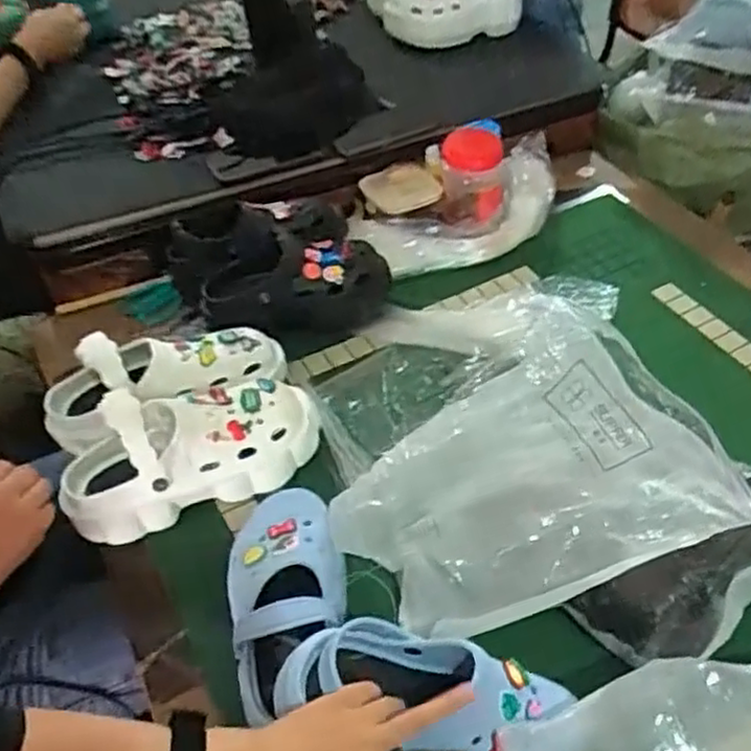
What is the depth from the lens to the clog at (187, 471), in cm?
80.8
